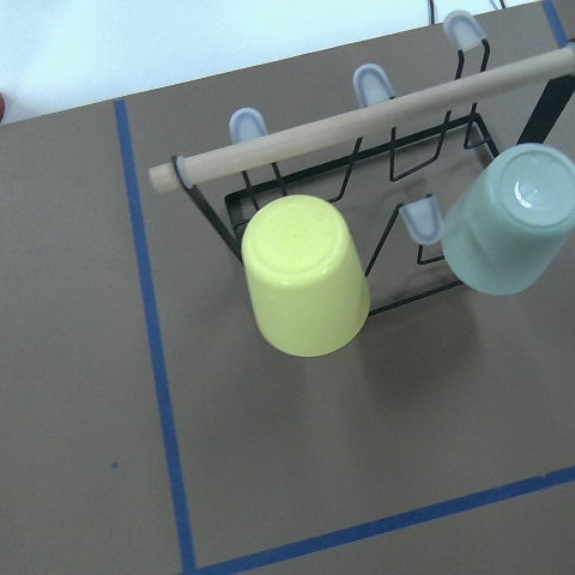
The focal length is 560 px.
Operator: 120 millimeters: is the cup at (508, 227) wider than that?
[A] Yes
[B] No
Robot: B
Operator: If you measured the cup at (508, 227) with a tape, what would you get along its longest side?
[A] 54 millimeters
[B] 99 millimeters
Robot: B
